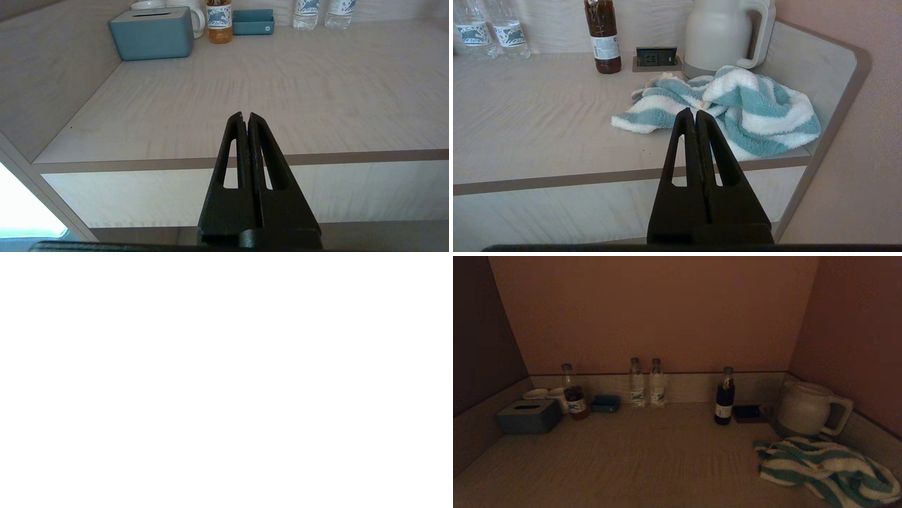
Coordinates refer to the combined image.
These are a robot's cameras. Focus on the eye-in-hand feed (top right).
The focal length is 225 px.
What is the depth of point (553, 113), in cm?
42.0
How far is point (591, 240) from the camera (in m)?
0.378
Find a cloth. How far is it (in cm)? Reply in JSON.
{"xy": [729, 104], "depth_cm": 32.2}
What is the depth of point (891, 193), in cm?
25.1
